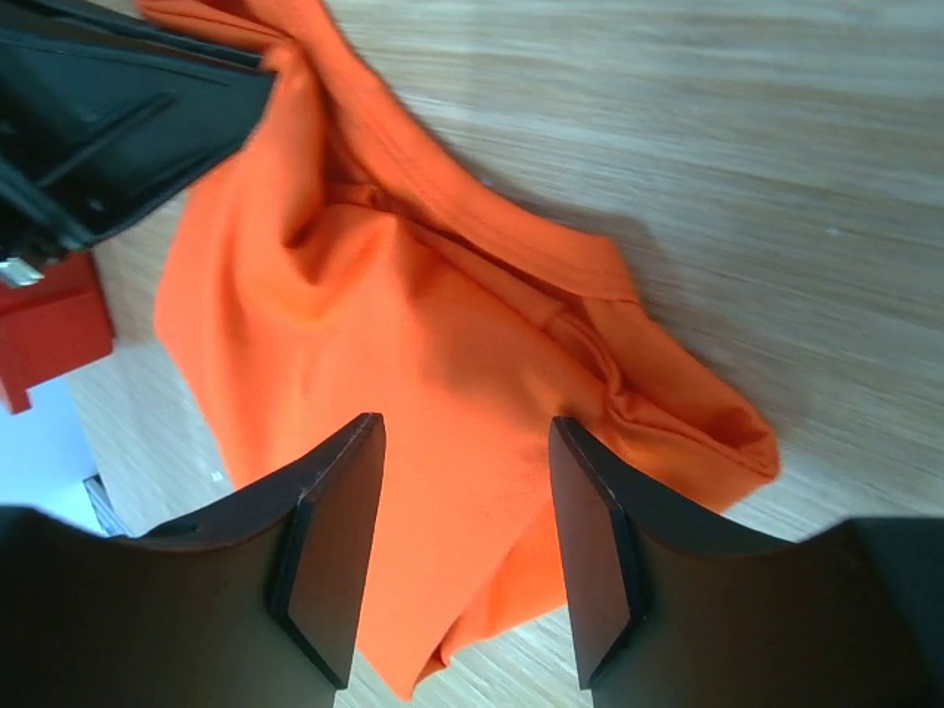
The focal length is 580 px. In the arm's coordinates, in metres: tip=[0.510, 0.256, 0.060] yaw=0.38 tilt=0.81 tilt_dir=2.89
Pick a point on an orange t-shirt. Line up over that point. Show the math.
Orange t-shirt: pixel (345, 276)
Spot straight below the gripper: (478, 413)
Error right in the image: about -0.049 m
Error up in the image: about 0.028 m
Image right, in the arm's axes = (cos(yaw), sin(yaw)) = (cos(0.38), sin(0.38)) = (0.929, 0.371)
Image up, in the arm's axes = (-sin(yaw), cos(yaw)) = (-0.371, 0.929)
Move = error right * image right + error up * image up = -0.049 * (0.929, 0.371) + 0.028 * (-0.371, 0.929) = (-0.056, 0.008) m
Goal = tip + move = (0.510, 0.256) + (-0.056, 0.008) = (0.454, 0.264) m
Distance to move = sqrt((-0.056)^2 + 0.008^2) = 0.057 m
Lined up before moving (within 0.02 m)? 0.057 >= 0.02, so no
